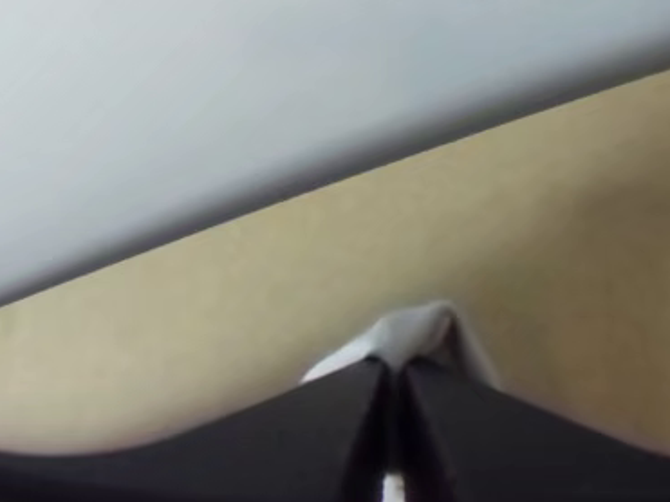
Taking pixel (575, 233) as the closer one, how much farther is pixel (40, 345), in centimeters? Answer: 11 cm.
Pixel (244, 367) — depth, in centimeters? Answer: 20 cm.
How much farther away does pixel (85, 136) sit than pixel (486, 40), in centimeters? Answer: 3 cm.
